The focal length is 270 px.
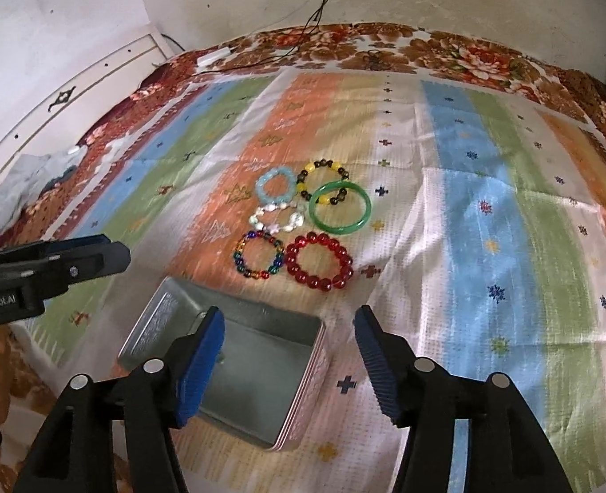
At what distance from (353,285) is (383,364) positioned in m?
0.17

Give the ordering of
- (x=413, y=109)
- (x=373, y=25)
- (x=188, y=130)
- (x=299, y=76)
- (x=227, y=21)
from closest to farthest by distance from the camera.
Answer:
(x=413, y=109)
(x=188, y=130)
(x=299, y=76)
(x=373, y=25)
(x=227, y=21)

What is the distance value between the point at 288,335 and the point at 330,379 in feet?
0.17

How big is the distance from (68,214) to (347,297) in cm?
58.1

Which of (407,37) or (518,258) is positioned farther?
(407,37)

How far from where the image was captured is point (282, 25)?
816 mm

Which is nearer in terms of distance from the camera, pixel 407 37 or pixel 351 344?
pixel 351 344

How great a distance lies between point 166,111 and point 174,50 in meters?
0.71

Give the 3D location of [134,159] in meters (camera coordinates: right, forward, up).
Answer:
(-0.368, 0.496, 0.192)

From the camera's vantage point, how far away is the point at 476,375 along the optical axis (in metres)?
0.18

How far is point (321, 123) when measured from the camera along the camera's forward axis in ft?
1.48

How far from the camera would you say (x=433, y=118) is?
423 mm

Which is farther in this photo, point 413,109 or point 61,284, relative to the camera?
point 413,109

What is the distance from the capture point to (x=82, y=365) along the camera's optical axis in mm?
220

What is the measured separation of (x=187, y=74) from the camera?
2.697 feet

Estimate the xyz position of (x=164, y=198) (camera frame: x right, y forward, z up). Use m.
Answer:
(-0.216, 0.383, 0.076)

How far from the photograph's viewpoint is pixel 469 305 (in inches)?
8.75

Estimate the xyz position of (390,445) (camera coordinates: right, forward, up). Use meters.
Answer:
(0.066, 0.155, -0.147)

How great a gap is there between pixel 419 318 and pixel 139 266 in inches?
12.78

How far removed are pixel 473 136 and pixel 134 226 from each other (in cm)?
57.5

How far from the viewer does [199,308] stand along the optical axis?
24.5cm

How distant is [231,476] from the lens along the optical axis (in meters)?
0.15

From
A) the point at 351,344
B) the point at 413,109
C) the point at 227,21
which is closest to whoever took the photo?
the point at 351,344
